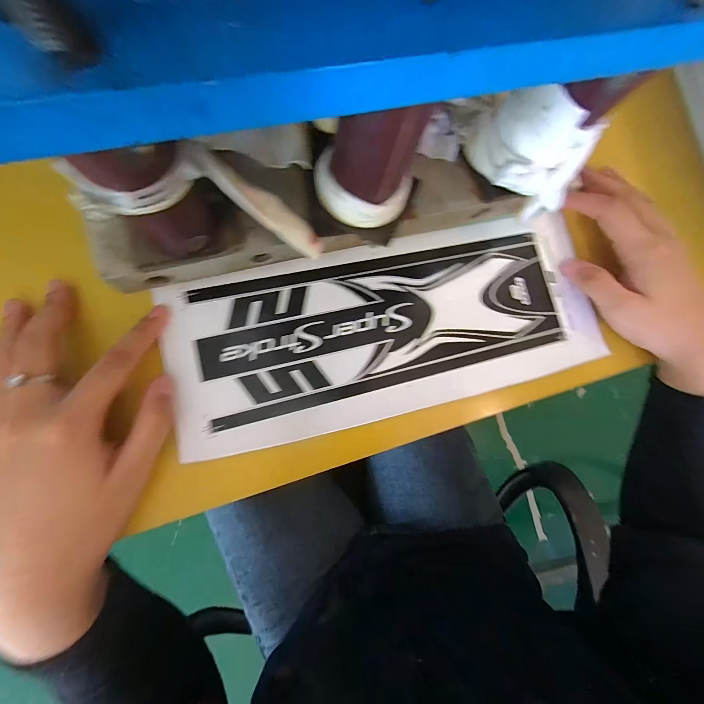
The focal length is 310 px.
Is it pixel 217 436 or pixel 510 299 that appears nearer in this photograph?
pixel 217 436

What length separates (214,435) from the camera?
19.9cm

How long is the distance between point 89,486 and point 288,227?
0.17 meters

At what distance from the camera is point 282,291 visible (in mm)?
217

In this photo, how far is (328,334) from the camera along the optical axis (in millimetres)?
218

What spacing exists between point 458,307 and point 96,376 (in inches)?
9.25

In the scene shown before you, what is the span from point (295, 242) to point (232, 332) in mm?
80

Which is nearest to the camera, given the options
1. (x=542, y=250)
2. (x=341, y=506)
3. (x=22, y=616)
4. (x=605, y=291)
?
(x=22, y=616)

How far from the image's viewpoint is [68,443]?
0.508ft

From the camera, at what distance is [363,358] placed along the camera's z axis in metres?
0.22

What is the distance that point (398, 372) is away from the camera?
0.729 ft

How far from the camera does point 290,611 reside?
394 mm

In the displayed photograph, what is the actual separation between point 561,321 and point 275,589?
44.9 centimetres

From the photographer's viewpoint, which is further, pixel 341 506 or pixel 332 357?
pixel 341 506

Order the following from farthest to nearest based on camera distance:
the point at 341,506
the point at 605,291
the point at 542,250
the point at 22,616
the point at 341,506 > the point at 542,250 > the point at 605,291 > the point at 22,616

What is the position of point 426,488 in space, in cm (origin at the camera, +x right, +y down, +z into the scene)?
(10.0, 18.4, 41.6)

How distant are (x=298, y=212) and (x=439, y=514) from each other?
0.42 meters

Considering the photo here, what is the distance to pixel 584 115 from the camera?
0.482ft

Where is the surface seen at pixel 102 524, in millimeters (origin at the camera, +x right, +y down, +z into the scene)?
(-130, 90, 161)

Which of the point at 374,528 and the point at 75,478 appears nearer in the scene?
the point at 75,478

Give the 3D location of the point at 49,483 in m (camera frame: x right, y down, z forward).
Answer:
(-0.145, 0.063, 0.148)

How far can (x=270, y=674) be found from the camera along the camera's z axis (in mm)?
303

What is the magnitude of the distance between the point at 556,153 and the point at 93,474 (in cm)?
29.8
